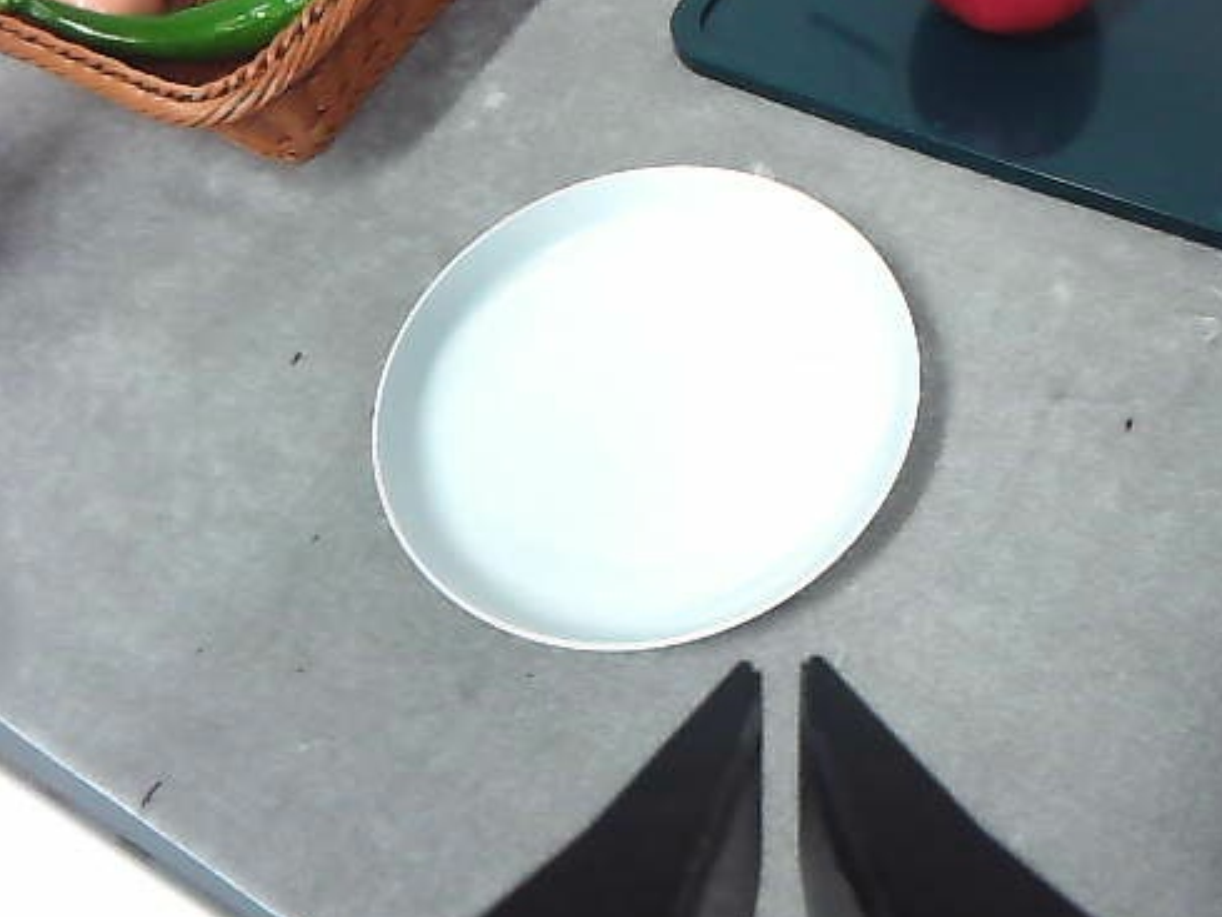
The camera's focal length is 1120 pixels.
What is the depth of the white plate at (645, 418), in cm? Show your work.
Real size ≈ 18.6 cm
Opposite edges: (396, 533), (896, 283)
Apparent size = √((896 - 396)² + (533 - 283)²) = 559 px
Depth = focal length · real size / apparent size = 1120 · 18.6 / 559 = 37.3 cm
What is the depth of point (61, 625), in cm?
38.1
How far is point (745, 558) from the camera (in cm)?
35.6
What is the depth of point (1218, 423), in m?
0.364
